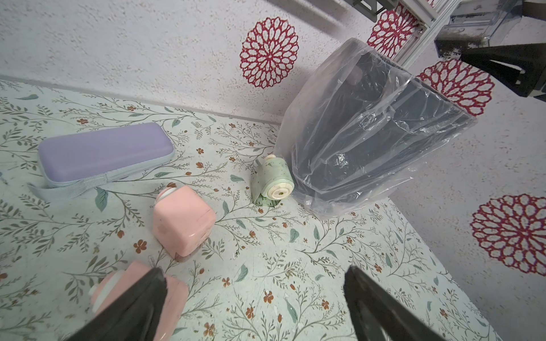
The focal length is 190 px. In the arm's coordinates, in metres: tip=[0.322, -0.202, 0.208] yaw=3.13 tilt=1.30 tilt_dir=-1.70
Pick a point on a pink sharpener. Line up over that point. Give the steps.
Pink sharpener: at (183, 220)
Going straight down, the gripper lands at: (193, 335)
Offset right in the picture ≈ -0.047 m
Offset up in the picture ≈ 0.088 m
Picture right, in the arm's axes = (cos(yaw), sin(yaw)) = (cos(3.13), sin(3.13)) = (-1.000, 0.012)
Picture up, in the arm's axes = (-sin(yaw), cos(yaw)) = (-0.012, -1.000)
Move = offset right × picture right + offset up × picture up = -0.047 × (-1.000, 0.012) + 0.088 × (-0.012, -1.000) = (0.046, -0.089) m
Target = tip + move = (0.322, -0.202) + (0.046, -0.089) = (0.368, -0.291) m
Distance to move = √(0.046² + (-0.089)²) = 0.100 m
Lined up before the move (within 0.02 m)? 0.100 ≥ 0.02, so no
